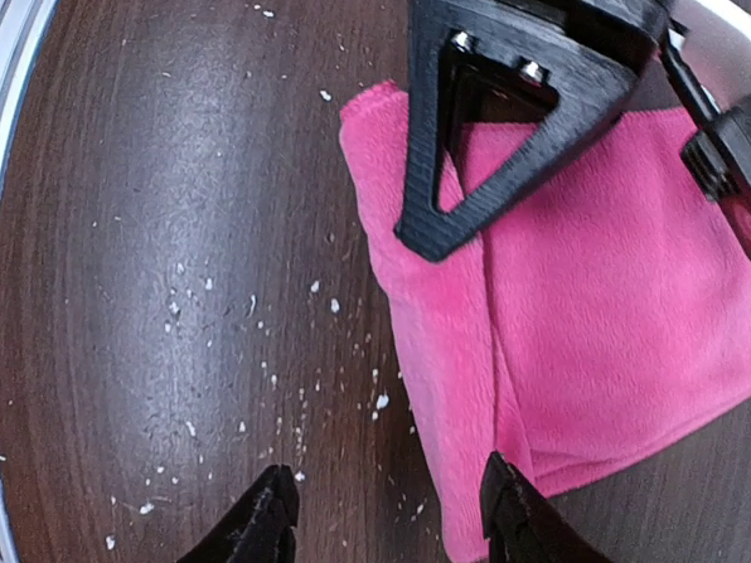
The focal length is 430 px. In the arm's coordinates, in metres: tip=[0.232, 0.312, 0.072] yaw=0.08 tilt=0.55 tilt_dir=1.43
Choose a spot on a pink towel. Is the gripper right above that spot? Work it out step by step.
Pink towel: pixel (606, 320)
Going straight down, the gripper lands at: (369, 424)
Offset right in the picture ≈ 0.092 m
Offset up in the picture ≈ 0.036 m
Picture right, in the arm's axes = (cos(yaw), sin(yaw)) = (cos(0.08), sin(0.08)) = (0.997, 0.080)
Picture up, in the arm's axes = (-sin(yaw), cos(yaw)) = (-0.080, 0.997)
Move = offset right · picture right + offset up · picture up = 0.092 · (0.997, 0.080) + 0.036 · (-0.080, 0.997) = (0.089, 0.043) m
New position = tip + move = (0.232, 0.312) + (0.089, 0.043) = (0.321, 0.355) m
Distance to move = √(0.089² + 0.043²) = 0.099 m
Lined up (within 0.02 m)? 0.099 ≥ 0.02, so no
